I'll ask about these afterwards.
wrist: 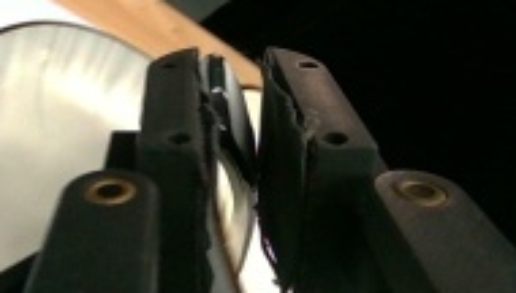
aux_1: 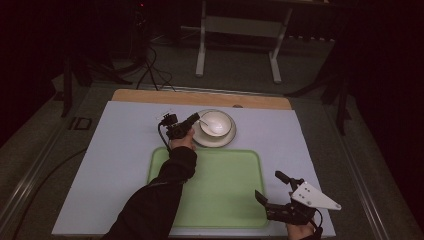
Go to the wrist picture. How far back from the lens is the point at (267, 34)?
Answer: 142.4 cm.
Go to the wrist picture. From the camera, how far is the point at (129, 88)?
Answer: 21.1 cm.
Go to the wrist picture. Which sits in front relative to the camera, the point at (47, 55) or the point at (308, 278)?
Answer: The point at (308, 278).
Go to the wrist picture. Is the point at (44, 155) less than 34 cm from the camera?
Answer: Yep.
